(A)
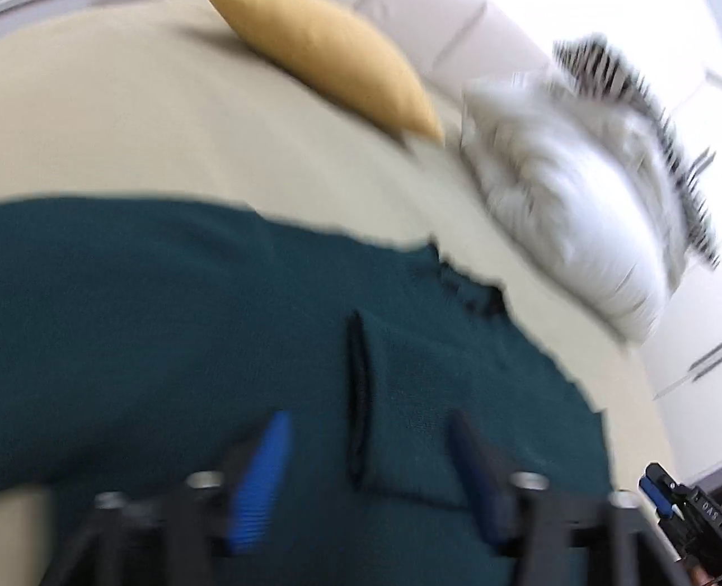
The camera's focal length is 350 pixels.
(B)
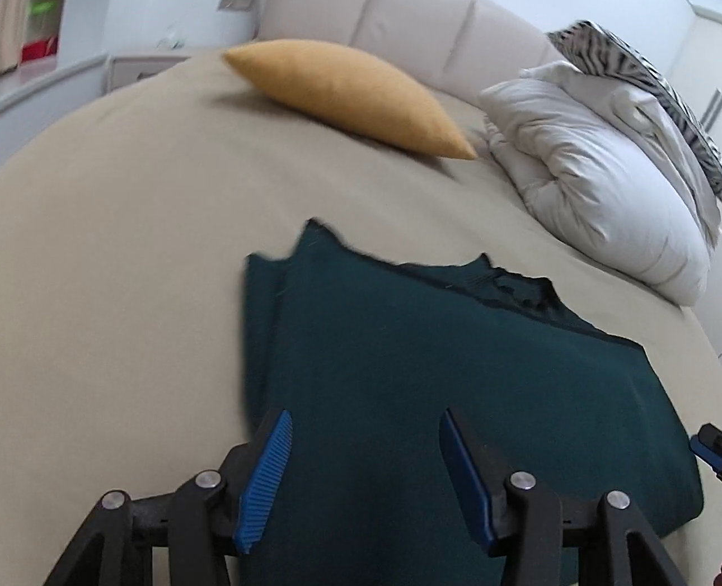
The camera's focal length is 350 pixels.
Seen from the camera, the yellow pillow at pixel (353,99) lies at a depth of 0.467 metres.
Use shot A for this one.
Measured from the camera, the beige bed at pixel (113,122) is 0.173 metres away.
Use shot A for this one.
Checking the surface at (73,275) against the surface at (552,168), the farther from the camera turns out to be the surface at (552,168).
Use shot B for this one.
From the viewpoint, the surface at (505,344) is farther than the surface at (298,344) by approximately 0.068 metres.
